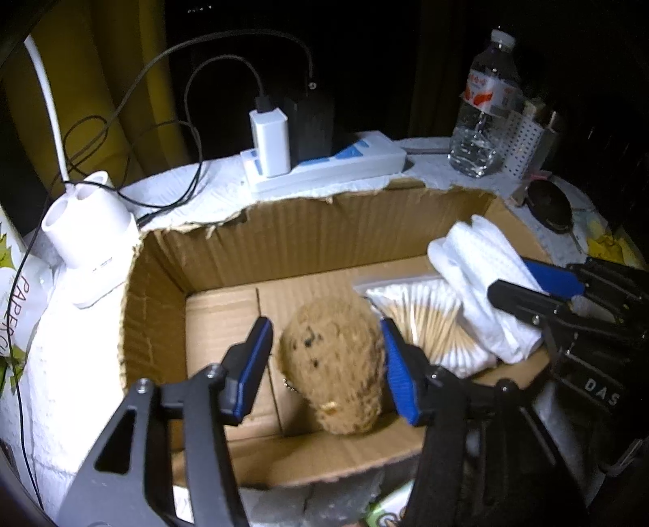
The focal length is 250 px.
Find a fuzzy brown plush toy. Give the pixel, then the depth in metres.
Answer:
(337,365), 0.098 metres

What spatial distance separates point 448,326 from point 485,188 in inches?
10.19

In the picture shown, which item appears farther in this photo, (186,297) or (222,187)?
(222,187)

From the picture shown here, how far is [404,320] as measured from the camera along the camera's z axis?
13.9cm

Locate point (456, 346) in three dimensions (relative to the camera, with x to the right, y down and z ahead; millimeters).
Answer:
(78, 50, 123)

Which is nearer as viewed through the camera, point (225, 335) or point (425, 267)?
point (225, 335)

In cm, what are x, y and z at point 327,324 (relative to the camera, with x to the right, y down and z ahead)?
(0.2, 2.8, 10.7)

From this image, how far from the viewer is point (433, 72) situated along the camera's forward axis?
0.60 metres

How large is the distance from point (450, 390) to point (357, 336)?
0.155 ft

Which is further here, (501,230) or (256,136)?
(256,136)

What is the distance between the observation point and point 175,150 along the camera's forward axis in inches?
13.73

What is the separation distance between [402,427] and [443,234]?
0.488ft

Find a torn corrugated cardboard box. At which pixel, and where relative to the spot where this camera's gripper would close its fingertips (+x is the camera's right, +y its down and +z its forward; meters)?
(284, 239), offset (-0.023, -0.048, 0.019)

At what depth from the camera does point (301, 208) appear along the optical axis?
137 mm

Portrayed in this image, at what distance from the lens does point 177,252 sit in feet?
0.43

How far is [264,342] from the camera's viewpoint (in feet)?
0.34

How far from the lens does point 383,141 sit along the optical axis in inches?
11.08

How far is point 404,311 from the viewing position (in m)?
0.14

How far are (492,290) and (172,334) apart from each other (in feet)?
0.63
